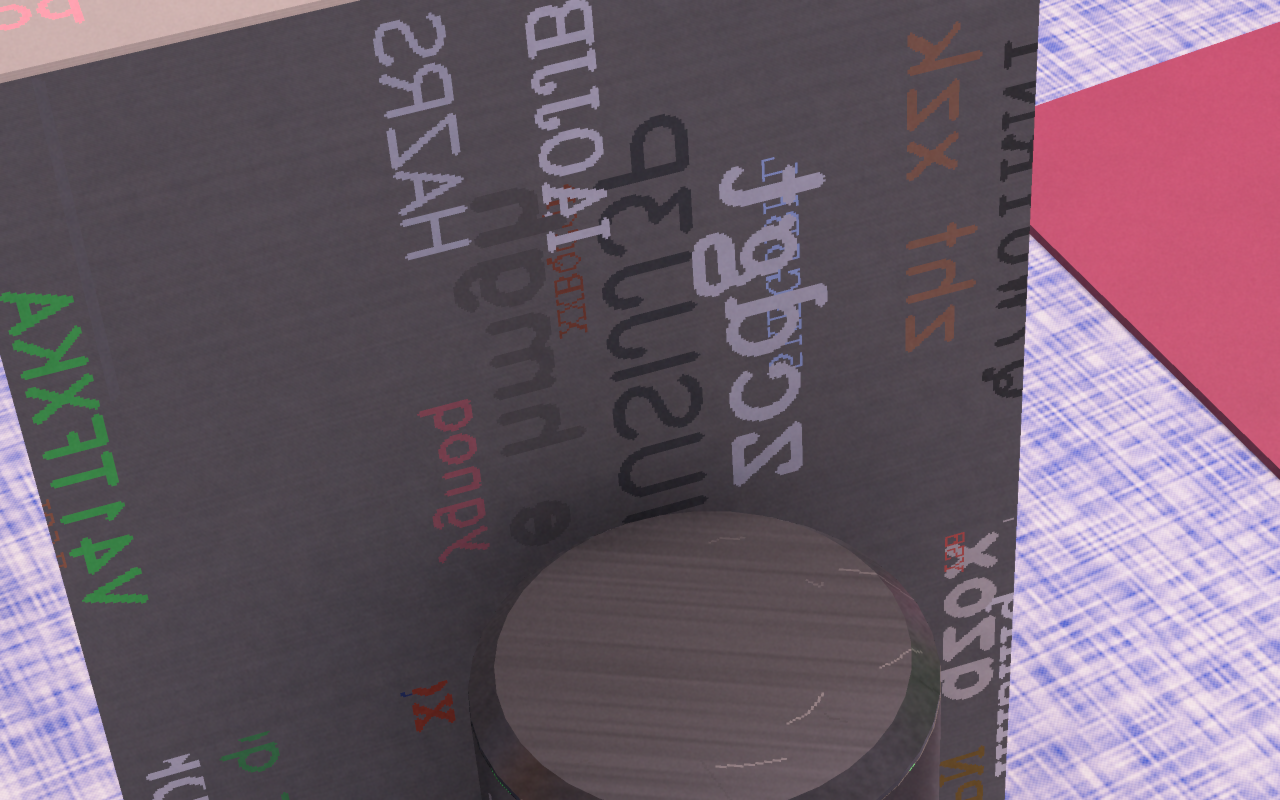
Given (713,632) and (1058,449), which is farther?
(1058,449)

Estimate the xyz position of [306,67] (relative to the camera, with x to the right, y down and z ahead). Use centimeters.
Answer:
(-4.3, -4.3, 35.0)

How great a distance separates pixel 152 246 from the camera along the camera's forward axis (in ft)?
1.18

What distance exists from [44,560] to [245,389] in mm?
215

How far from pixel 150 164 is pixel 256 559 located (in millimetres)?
72

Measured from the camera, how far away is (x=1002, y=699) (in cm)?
47.6

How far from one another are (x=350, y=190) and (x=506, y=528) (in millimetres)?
70

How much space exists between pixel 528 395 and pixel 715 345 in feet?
0.10

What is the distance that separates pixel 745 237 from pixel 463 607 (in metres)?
0.07

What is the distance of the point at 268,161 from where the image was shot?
0.36m

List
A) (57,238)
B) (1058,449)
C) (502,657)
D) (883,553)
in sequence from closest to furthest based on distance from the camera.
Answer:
(57,238)
(502,657)
(883,553)
(1058,449)

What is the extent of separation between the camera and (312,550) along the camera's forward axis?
40.1 cm

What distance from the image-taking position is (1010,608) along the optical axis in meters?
0.46

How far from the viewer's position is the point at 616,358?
397mm

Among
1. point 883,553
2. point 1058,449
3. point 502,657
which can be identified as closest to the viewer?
point 502,657

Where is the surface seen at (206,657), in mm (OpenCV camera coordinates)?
(-65, 38, 407)

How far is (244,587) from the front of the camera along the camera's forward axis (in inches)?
15.80

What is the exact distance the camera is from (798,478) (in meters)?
0.42

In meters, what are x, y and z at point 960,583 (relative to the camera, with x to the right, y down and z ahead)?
(0.053, 0.030, 0.453)

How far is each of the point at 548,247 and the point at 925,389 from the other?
0.07m

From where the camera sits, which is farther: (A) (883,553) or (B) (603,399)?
(A) (883,553)

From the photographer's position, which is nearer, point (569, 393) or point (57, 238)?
point (57, 238)

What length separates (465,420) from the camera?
0.40m
